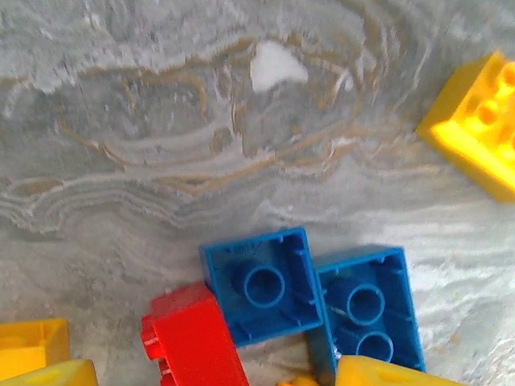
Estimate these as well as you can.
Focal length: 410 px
Input: Which side of the lone yellow studded brick at [487, 123] needs a block so the red plastic brick at [208, 382] can't slide sideways into it, right or left, from the camera's view?
(A) right
(B) left
Output: (B)
Input: As the camera sees it, on which side, left or right, is the red plastic brick at [208, 382] free to be touched without a sideways swipe also catching the lone yellow studded brick at [487, 123]?
(A) right
(B) left
Output: (B)
Input: Which has less clearance from the photo's bottom edge, the red plastic brick at [208, 382] or the lone yellow studded brick at [487, 123]?
(A) the lone yellow studded brick
(B) the red plastic brick
Output: (B)
